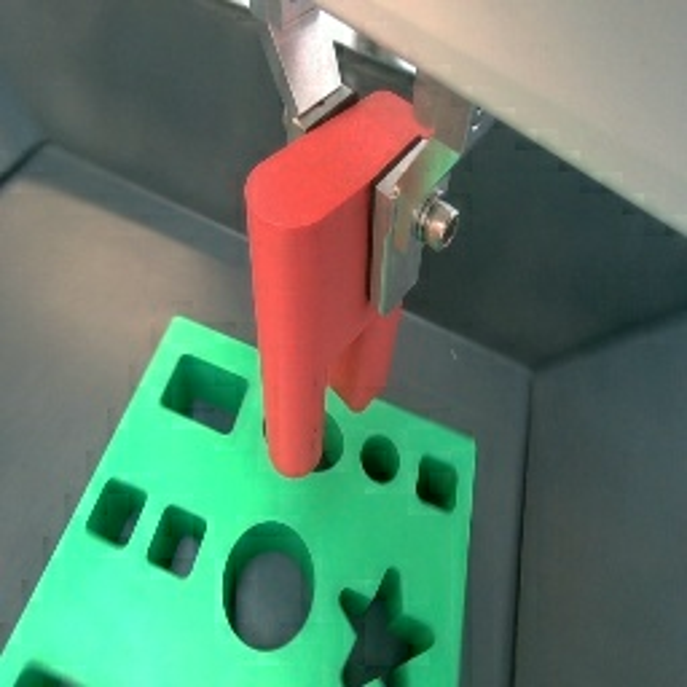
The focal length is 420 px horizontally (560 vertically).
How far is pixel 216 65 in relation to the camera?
33.5 centimetres

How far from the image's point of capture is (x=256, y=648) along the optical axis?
0.867ft

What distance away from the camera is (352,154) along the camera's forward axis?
0.384ft

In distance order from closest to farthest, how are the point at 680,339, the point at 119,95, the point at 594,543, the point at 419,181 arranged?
the point at 419,181
the point at 594,543
the point at 680,339
the point at 119,95

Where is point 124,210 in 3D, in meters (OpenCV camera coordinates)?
(-0.212, -0.100, 0.419)

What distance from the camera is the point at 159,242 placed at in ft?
1.330

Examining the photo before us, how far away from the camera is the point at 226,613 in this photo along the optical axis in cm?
24.4

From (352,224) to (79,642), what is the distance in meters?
0.222

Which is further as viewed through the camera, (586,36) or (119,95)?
(119,95)

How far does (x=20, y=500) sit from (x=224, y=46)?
0.953 ft

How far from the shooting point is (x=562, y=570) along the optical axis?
283mm

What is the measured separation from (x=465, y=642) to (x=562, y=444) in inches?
5.45

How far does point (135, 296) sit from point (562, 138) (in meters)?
0.376

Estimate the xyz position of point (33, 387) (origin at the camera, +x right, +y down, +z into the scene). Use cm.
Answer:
(-23.8, 2.6, 32.6)

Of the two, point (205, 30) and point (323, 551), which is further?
point (205, 30)

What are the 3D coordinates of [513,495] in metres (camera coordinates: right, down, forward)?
(0.143, 0.092, 0.336)

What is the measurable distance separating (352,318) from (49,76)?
425 millimetres

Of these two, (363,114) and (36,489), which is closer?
(363,114)

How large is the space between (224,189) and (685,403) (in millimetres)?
392

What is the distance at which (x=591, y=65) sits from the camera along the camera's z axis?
0.201 ft

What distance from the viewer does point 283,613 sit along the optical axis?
275 millimetres

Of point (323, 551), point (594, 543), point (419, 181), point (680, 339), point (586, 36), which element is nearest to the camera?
point (586, 36)

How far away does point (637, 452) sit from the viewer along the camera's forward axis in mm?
288
